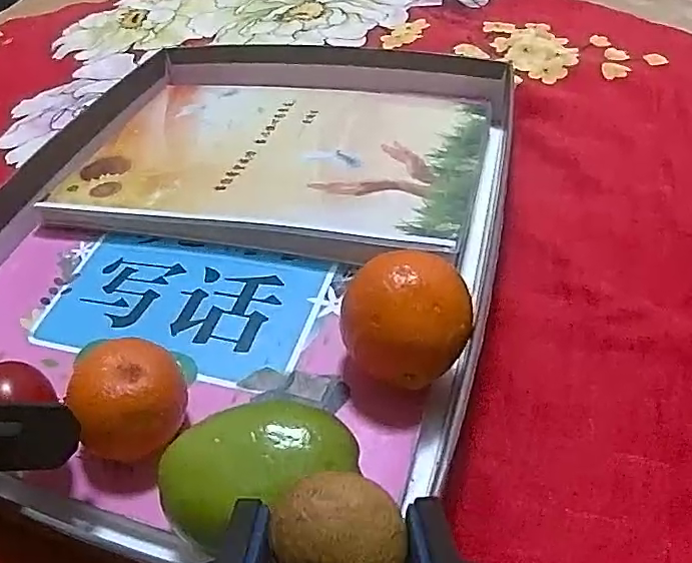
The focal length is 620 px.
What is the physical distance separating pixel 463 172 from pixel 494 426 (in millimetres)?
137

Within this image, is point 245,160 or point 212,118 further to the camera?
point 212,118

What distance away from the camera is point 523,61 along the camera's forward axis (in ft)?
1.220

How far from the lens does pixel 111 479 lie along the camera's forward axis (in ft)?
0.582

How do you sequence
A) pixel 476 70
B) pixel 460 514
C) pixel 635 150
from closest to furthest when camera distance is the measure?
pixel 460 514, pixel 635 150, pixel 476 70

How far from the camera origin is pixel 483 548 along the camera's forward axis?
153 millimetres

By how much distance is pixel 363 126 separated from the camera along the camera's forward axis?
317 millimetres

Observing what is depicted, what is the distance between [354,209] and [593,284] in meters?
0.101

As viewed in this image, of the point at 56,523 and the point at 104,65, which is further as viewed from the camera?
the point at 104,65

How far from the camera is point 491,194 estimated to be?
248mm

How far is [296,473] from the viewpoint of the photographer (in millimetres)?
139

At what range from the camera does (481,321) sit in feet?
0.594

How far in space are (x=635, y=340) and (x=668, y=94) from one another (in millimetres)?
209

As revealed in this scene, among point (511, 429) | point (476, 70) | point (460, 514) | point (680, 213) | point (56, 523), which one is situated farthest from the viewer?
point (476, 70)

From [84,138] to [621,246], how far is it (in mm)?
282

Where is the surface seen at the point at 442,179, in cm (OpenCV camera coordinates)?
(4.3, -4.7, 27.4)

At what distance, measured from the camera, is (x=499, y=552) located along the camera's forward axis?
152 millimetres

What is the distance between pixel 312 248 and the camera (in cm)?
24.8

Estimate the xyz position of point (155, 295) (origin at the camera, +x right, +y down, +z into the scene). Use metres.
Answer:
(-0.077, 0.004, 0.241)

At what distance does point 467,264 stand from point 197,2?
404 millimetres

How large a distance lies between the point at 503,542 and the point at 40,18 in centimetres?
65.0

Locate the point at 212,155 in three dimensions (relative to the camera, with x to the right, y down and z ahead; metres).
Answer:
(-0.067, -0.065, 0.305)

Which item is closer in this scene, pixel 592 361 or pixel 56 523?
pixel 56 523
